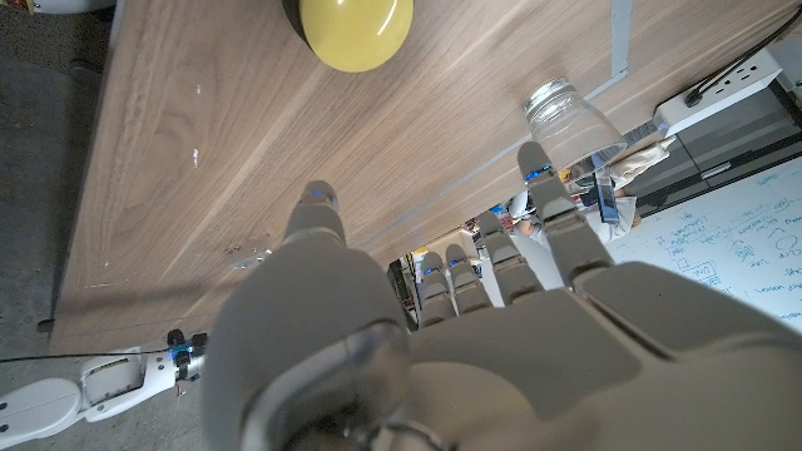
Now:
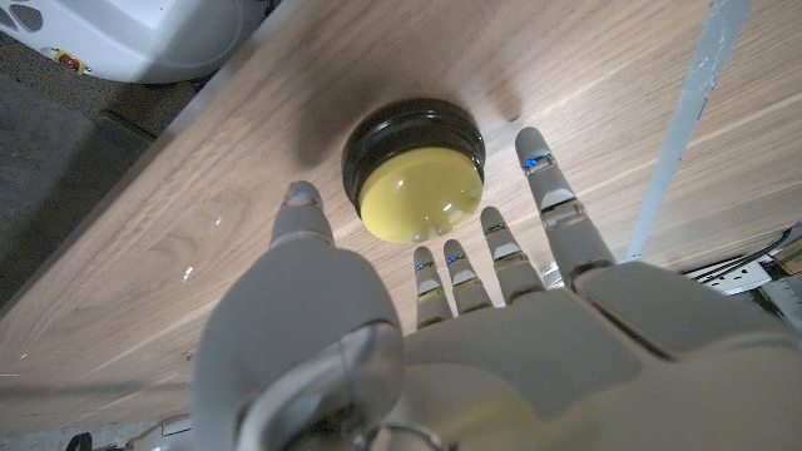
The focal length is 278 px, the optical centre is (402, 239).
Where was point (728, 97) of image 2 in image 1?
out of view
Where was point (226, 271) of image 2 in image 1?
[226, 149]
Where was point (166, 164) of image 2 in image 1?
[131, 27]
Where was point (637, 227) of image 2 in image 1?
[614, 26]
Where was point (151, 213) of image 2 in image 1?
[141, 89]
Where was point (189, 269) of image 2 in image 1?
[195, 152]
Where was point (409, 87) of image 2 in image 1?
out of view
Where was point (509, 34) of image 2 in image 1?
out of view
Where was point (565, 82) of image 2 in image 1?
out of view
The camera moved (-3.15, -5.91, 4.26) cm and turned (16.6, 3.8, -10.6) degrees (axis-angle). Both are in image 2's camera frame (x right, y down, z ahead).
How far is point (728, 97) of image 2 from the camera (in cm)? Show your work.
Match in image 1: out of view, so can't triangulate
Depth ≈ 17.7 cm
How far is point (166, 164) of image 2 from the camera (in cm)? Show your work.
Match in image 1: (131, 27)
Lens distortion: small, but non-square pixels can throw off triangulation
Depth ≈ 14.6 cm
